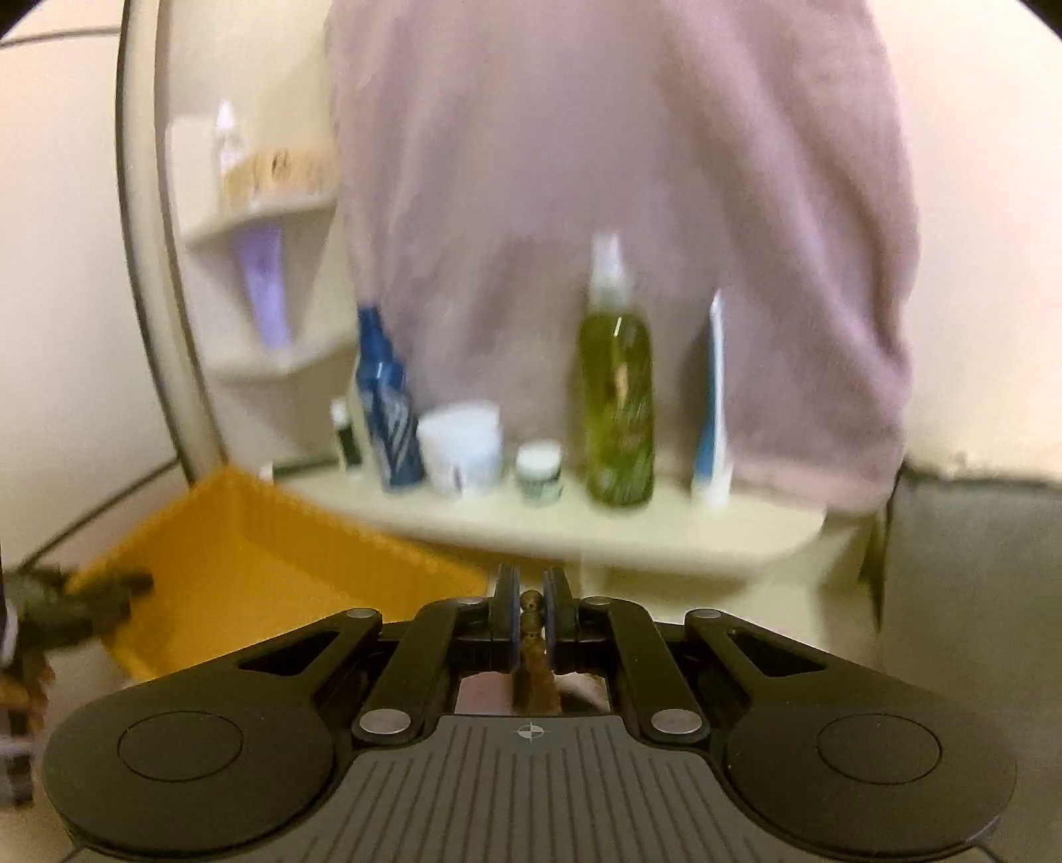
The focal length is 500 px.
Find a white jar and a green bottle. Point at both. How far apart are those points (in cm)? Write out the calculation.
White jar: at (462, 449), depth ≈ 35.7 cm
Green bottle: at (616, 412), depth ≈ 30.9 cm
Difference in the image plane ≈ 10.4 cm
Depth difference = 35.7 - 30.9 = 4.8 cm
Distance = √(difference in the image plane² + depth difference²) = √(10.4² + 4.8²) = 11.5 cm
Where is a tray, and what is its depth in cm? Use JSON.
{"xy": [266, 565], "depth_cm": 40.9}
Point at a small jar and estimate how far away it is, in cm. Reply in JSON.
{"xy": [539, 472], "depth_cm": 35.7}
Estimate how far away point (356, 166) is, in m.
0.34
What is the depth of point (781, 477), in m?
0.32
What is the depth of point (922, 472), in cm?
27.0
